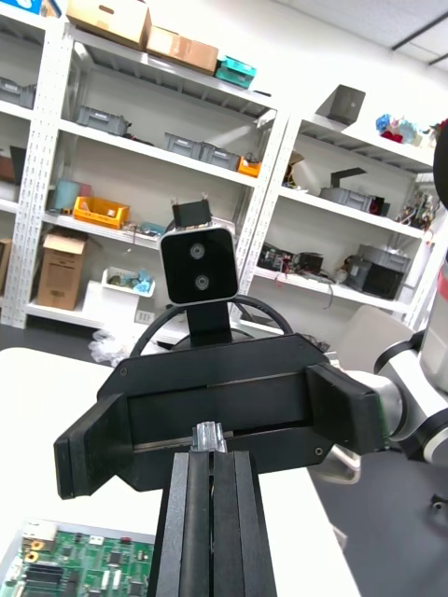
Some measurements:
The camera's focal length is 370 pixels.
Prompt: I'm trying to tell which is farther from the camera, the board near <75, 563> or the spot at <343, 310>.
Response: spot at <343, 310>

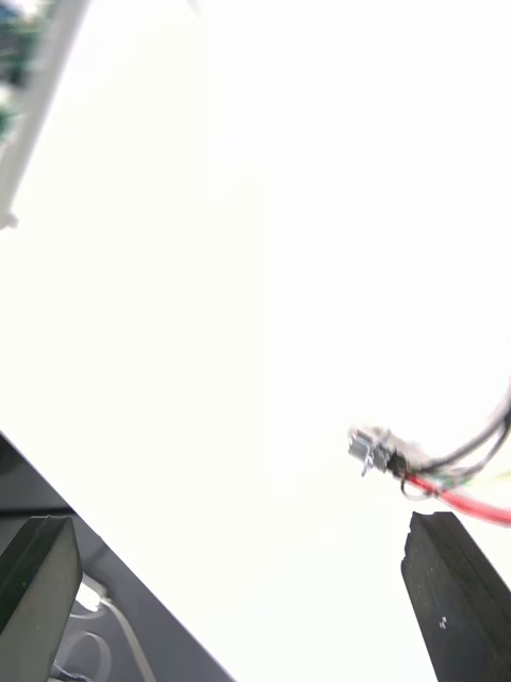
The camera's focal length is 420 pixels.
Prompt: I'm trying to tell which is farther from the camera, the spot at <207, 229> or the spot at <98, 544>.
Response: spot at <98, 544>

